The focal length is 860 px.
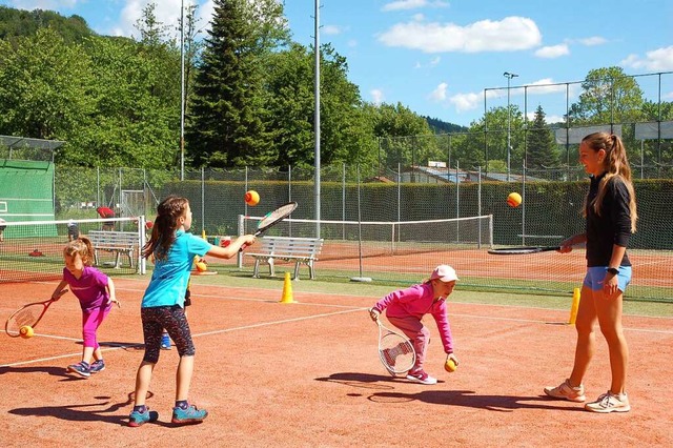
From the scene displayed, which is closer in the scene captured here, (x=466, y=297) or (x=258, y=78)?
(x=466, y=297)

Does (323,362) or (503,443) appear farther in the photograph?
(323,362)

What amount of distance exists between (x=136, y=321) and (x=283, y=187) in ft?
74.9

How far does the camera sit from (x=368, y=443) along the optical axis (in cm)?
571

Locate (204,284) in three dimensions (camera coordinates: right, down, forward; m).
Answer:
(-2.70, 1.24, 17.61)

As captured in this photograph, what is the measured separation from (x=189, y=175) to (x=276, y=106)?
43.2 ft

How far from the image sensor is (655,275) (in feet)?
67.7

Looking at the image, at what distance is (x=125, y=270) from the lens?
2094 centimetres

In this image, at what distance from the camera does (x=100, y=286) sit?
27.2ft

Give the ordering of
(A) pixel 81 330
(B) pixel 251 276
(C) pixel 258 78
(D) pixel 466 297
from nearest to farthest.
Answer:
(A) pixel 81 330
(D) pixel 466 297
(B) pixel 251 276
(C) pixel 258 78

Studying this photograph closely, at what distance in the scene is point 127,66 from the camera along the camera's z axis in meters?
55.6

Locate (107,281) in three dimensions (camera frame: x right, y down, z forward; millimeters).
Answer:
(-2196, 550, 8273)

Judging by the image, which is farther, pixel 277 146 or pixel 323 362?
pixel 277 146

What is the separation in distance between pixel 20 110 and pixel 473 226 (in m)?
27.0

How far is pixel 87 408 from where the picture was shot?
6738mm

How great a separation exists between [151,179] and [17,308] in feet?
79.7

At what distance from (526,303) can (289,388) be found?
8.18 m

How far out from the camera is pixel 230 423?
6.27 meters

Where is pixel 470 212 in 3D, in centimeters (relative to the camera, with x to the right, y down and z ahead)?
(511, -42, 3284)

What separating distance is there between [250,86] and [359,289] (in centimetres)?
3601

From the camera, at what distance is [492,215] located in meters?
30.3

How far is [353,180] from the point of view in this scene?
3644 cm

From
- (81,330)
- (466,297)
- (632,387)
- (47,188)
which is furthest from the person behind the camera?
(47,188)
